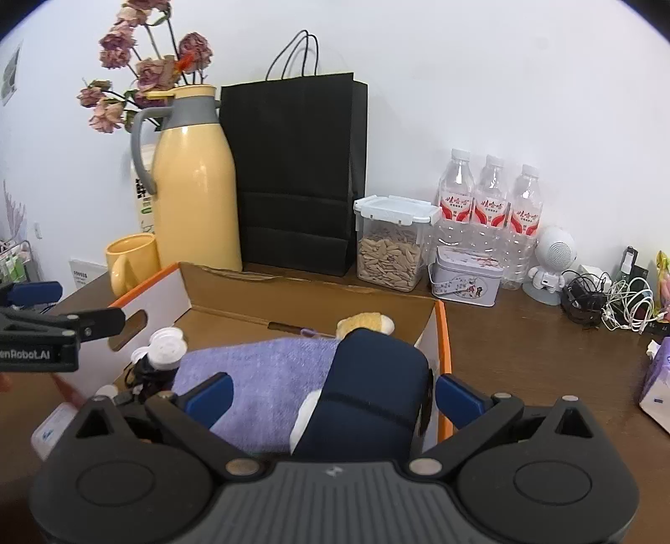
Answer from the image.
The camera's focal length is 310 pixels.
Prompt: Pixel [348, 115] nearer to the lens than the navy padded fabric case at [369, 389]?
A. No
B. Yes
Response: A

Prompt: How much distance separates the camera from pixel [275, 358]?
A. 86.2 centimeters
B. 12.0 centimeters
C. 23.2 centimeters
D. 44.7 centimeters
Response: C

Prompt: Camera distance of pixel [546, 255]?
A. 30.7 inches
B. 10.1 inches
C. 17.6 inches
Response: C

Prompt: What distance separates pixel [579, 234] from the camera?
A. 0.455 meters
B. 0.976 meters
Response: A

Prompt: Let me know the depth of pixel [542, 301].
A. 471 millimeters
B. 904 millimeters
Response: A

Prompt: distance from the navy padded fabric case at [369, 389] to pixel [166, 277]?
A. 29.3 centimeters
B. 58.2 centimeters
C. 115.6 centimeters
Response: A

